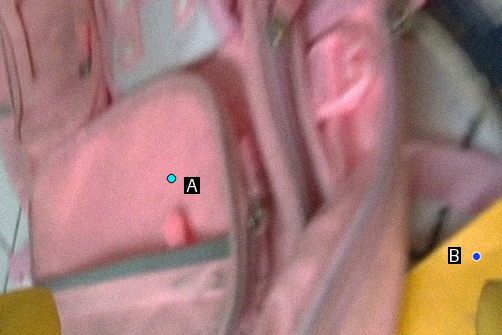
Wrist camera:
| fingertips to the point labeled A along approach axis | 0.139 m. |
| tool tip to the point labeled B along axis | 0.078 m. |
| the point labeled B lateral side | Right. |
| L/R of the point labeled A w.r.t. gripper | Left. |
